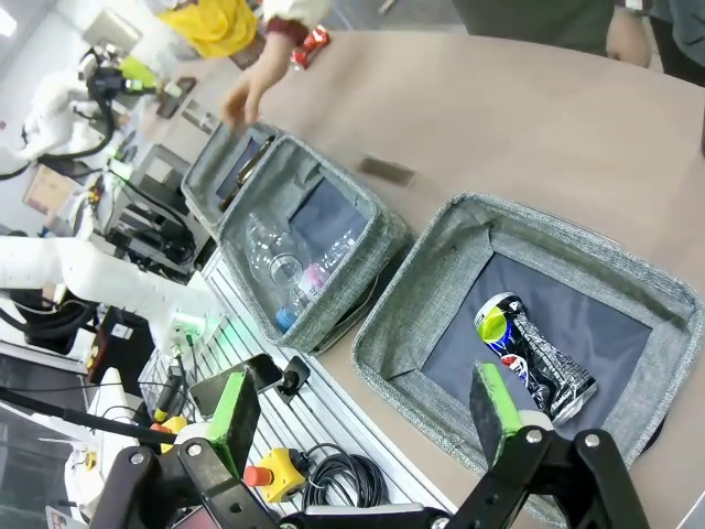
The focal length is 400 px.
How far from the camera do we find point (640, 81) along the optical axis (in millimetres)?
387

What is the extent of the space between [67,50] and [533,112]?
5.492 meters

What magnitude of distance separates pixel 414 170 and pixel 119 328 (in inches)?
75.26

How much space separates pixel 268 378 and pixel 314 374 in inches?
3.46

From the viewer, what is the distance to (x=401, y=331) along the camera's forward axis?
44.3cm

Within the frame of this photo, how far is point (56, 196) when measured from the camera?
2.391 metres

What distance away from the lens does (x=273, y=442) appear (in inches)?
28.10

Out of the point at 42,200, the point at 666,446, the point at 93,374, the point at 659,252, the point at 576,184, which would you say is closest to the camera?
the point at 666,446

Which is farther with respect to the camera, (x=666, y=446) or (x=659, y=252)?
(x=659, y=252)

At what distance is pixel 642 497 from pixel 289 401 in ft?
2.006

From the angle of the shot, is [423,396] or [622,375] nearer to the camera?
[622,375]

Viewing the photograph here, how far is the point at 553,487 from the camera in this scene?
0.293ft

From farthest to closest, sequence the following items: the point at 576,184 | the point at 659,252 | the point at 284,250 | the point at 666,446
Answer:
1. the point at 284,250
2. the point at 576,184
3. the point at 659,252
4. the point at 666,446

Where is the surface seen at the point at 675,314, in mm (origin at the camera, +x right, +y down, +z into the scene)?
(284, 37, 269)

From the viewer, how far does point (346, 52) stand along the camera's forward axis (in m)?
0.815

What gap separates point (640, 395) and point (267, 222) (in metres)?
0.608

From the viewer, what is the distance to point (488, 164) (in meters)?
0.493

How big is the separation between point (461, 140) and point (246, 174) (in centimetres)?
43.5

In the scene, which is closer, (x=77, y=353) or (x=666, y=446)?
(x=666, y=446)

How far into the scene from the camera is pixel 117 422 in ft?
1.791

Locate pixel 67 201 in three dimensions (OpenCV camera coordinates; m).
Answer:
(-2.157, -0.538, 2.454)

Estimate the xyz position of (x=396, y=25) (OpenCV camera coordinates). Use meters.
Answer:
(0.281, -1.608, 2.263)

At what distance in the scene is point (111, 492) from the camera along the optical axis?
0.243ft
